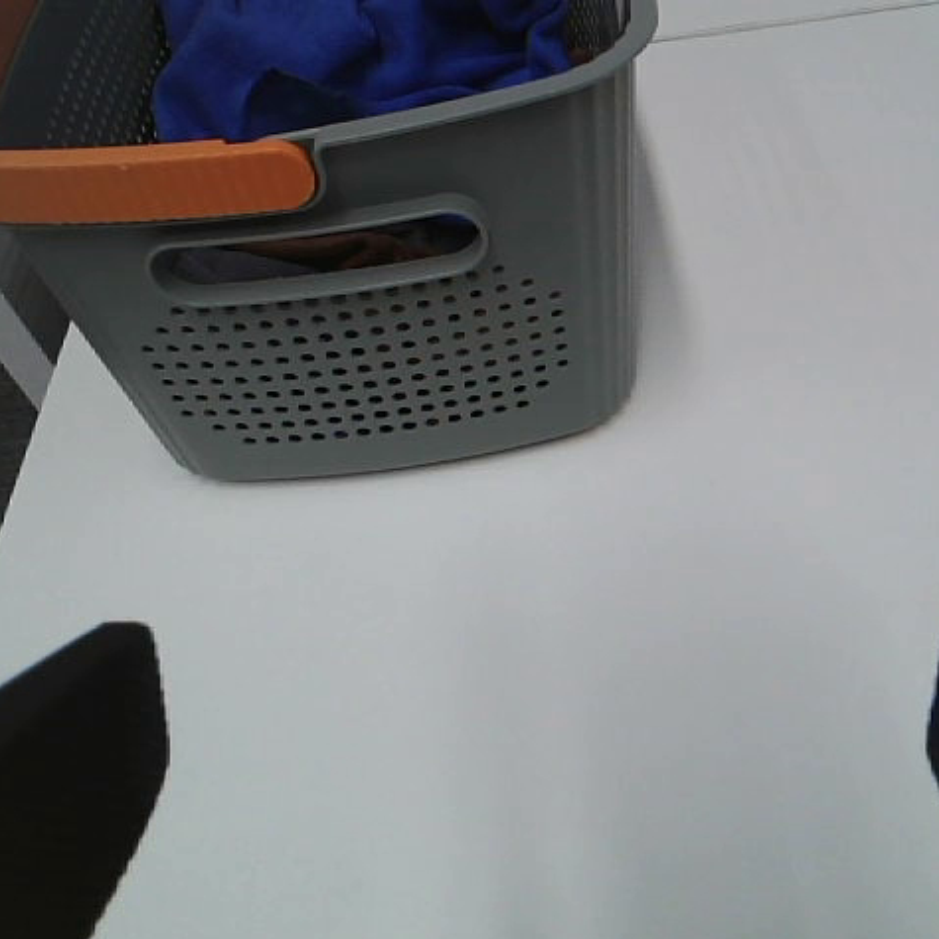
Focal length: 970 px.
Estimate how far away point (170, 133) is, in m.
0.514
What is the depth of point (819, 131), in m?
0.607
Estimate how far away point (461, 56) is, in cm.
55.1
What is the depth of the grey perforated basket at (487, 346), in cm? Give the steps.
Real size: about 22.6 cm
Edges: (130, 398), (630, 194)
Apparent size = sqrt((630 - 130)^2 + (398 - 194)^2) = 540 px
Distance from the camera = focal length * real size / apparent size = 970 * 22.6 / 540 = 40.6 cm
